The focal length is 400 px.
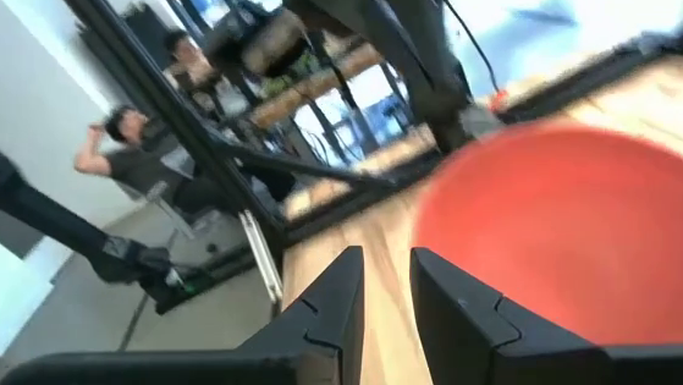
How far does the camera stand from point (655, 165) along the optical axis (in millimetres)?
196

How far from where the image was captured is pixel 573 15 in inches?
117.19

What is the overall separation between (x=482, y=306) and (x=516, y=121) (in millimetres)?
669

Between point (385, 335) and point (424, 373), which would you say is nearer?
point (424, 373)

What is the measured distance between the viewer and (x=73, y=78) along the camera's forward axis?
387.6 cm

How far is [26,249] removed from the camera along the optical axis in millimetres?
3706

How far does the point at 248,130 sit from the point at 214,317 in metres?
1.239

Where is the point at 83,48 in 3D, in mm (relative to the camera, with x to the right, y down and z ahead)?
(-2679, -1500, 4227)

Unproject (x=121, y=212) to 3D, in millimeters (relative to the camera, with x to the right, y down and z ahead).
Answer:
(-2401, 215, 4433)

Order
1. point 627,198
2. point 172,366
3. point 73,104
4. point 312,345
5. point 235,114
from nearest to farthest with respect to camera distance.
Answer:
point 172,366 < point 312,345 < point 627,198 < point 235,114 < point 73,104

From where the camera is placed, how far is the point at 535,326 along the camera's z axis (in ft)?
0.210

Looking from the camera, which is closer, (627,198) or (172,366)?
(172,366)

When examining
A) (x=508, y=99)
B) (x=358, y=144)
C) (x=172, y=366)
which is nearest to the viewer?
(x=172, y=366)

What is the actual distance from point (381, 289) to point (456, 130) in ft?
1.001

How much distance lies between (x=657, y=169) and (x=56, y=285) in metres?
4.789

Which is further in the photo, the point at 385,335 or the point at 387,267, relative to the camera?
the point at 387,267

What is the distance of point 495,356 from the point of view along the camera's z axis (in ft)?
0.194

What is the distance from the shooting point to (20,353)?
3106 millimetres

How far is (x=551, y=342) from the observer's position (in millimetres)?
59

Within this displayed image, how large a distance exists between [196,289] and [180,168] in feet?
5.417

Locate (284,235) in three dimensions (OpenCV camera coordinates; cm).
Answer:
(-10.4, 7.8, 73.0)

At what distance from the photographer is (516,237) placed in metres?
0.220

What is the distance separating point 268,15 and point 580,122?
0.589 metres
